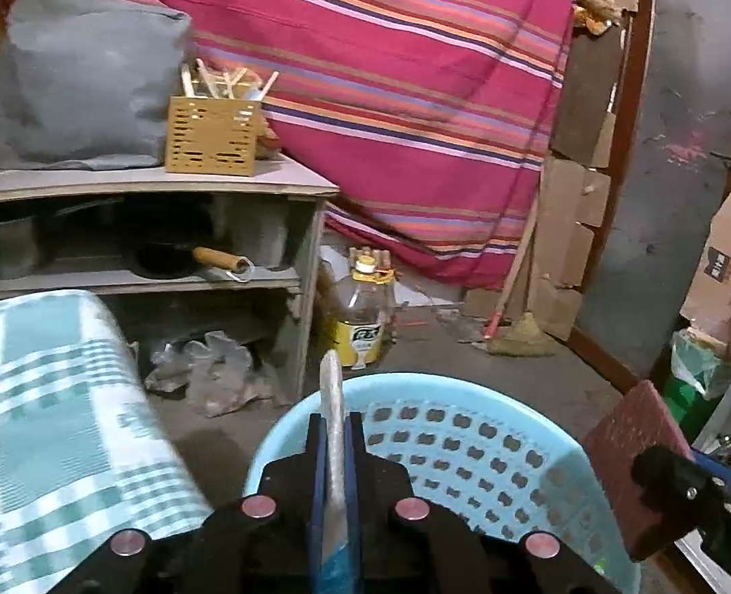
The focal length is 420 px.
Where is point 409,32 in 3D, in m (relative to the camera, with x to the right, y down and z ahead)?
(0.133, -0.734, 0.991)

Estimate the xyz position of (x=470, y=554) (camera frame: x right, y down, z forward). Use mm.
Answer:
(19, 43, 59)

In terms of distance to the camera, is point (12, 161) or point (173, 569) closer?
point (173, 569)

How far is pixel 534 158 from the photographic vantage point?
140.8cm

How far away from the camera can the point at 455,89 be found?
1.121 metres

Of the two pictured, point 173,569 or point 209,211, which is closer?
point 173,569

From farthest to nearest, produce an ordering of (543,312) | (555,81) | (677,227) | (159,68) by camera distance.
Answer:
1. (543,312)
2. (555,81)
3. (677,227)
4. (159,68)

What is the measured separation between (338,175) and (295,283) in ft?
1.373

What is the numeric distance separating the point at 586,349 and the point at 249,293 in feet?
4.270

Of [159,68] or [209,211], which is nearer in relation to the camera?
[159,68]

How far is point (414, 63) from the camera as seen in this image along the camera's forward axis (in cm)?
103.3

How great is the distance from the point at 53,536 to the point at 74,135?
68.4cm

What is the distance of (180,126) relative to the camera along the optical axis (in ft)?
1.983

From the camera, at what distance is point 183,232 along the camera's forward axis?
2.412ft

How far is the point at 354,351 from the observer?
3.597ft

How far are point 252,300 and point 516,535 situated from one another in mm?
835

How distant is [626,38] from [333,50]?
1182 mm

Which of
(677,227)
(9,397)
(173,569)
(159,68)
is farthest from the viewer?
(677,227)

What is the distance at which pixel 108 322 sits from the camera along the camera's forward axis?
0.340 m

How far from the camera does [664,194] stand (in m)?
1.188

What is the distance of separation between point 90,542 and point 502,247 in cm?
155.3

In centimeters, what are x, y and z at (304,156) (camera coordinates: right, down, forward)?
(-15.0, -36.0, 101.9)

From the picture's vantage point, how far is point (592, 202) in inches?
56.75
